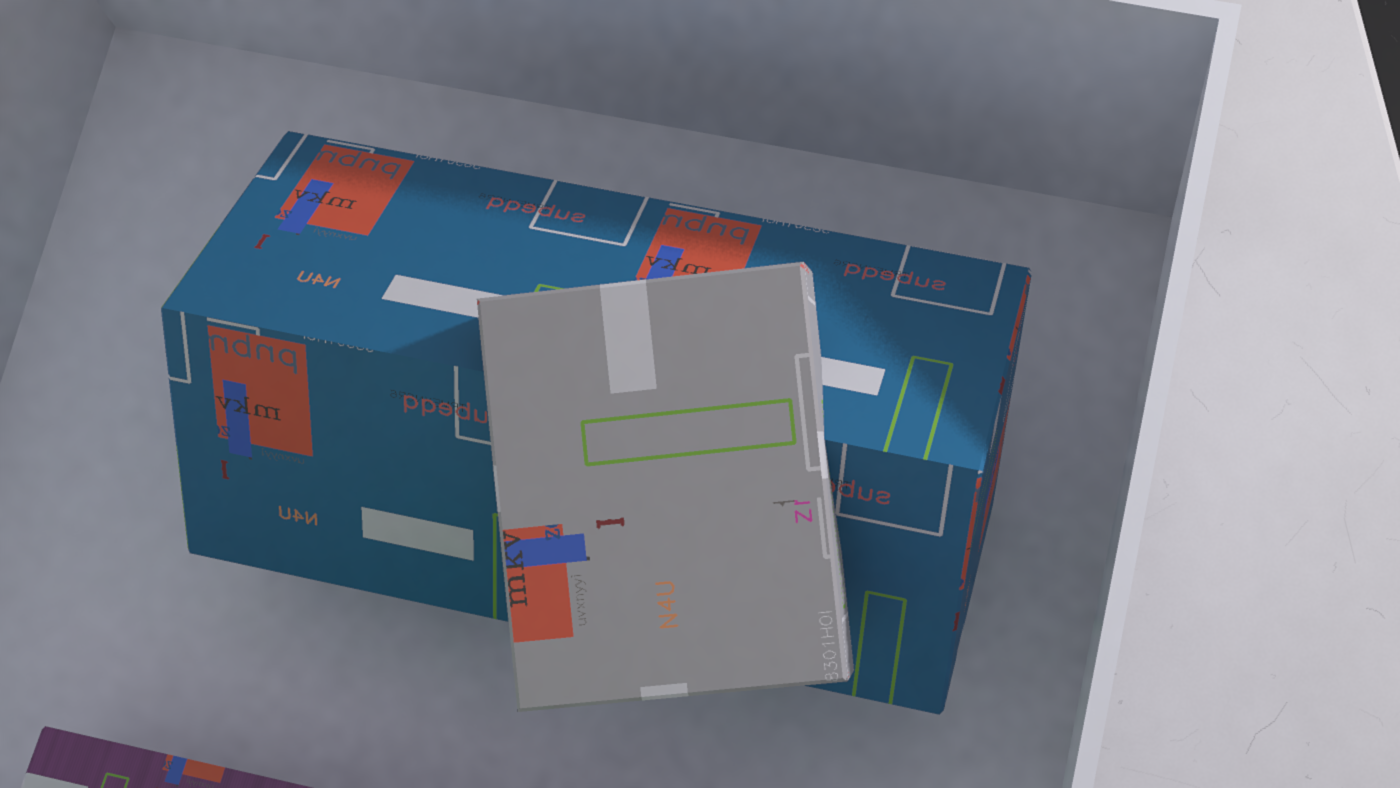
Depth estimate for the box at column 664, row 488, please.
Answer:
Approximately 51 centimeters.
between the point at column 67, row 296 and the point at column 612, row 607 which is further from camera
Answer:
The point at column 67, row 296.
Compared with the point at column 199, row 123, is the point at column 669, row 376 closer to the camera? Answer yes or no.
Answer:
Yes.
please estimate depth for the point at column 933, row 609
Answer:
Approximately 54 centimeters.
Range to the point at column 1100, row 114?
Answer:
Approximately 58 centimeters.
